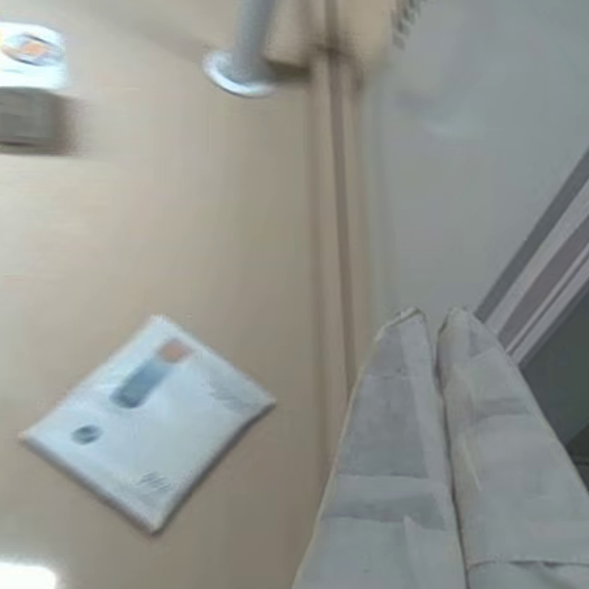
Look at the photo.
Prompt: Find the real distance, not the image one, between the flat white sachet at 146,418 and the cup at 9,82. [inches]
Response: Roughly 10.3 inches.

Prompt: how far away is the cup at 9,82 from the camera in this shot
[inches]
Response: Roughly 23.4 inches.

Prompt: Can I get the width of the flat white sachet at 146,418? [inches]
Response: Roughly 5.0 inches.

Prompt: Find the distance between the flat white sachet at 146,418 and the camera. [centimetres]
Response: Roughly 54.5 centimetres.

